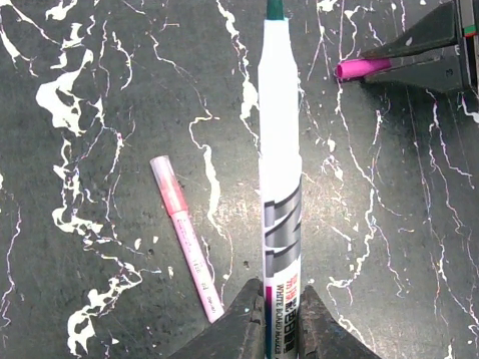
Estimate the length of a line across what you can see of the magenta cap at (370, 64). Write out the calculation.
Real span ≈ 3.9 cm
Edges: (336, 72), (390, 61)
Span in pixels = sqrt((390 - 336)^2 + (72 - 61)^2) = 55 px
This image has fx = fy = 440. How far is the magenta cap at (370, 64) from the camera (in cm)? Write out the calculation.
Depth = focal length * real span / span in pixels = 440 * 3.9 / 55 = 31.2 cm
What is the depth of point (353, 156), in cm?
32.6
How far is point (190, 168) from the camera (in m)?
0.298
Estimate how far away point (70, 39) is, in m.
0.287
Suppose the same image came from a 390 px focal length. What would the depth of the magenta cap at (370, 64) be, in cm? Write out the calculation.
Depth = focal length * real span / span in pixels = 390 * 3.9 / 55 = 27.7 cm
